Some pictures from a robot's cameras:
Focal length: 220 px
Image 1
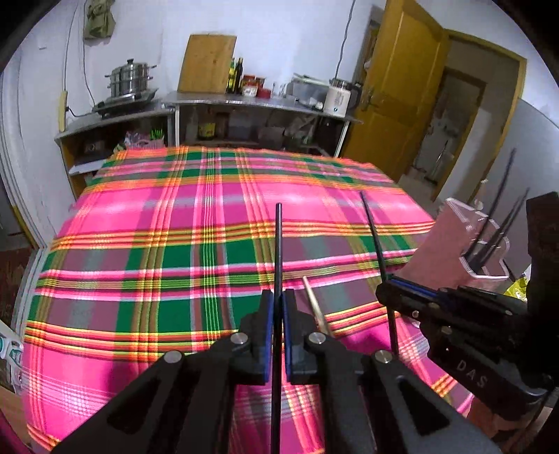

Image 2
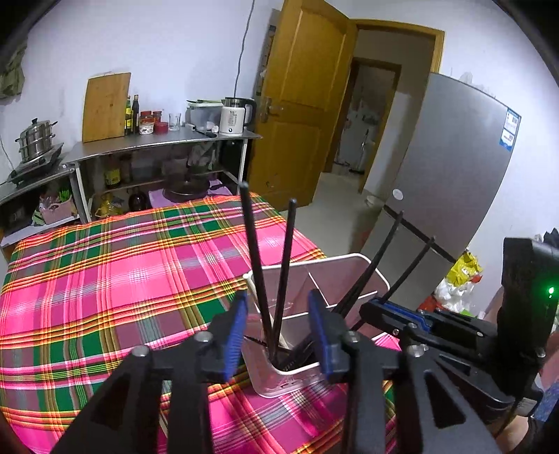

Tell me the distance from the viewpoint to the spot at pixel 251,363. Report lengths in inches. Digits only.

9.0

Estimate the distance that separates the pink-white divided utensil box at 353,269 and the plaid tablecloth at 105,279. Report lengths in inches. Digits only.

15.3

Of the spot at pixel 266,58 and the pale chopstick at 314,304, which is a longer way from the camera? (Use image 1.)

spot at pixel 266,58

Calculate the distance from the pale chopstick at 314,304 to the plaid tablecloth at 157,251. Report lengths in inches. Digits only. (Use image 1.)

7.6

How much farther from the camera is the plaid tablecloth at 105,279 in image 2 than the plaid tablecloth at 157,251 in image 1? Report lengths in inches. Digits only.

1.8

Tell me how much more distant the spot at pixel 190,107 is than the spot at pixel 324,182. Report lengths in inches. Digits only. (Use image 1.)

24.2

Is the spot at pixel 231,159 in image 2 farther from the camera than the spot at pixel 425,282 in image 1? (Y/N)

Y

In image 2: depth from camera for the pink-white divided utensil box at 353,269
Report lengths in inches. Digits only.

10.0

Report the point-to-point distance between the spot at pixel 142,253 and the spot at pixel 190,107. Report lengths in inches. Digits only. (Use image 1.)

48.1

